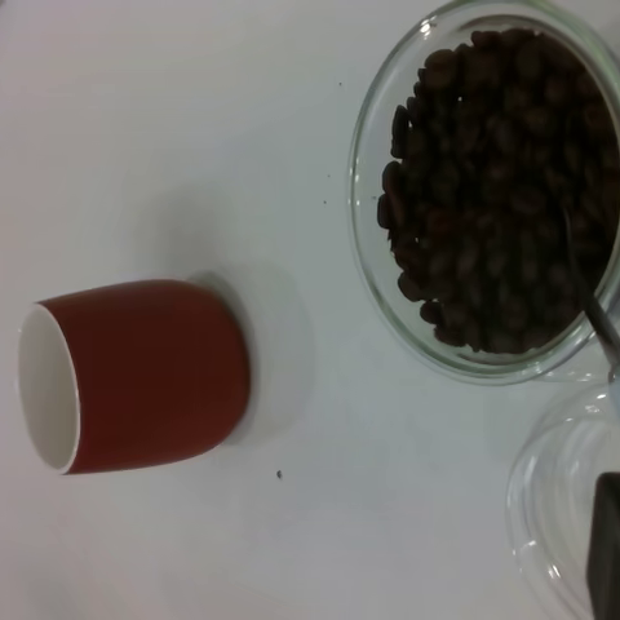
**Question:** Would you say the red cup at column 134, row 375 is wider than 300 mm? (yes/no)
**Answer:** No

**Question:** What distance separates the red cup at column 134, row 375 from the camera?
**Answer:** 35.0 cm

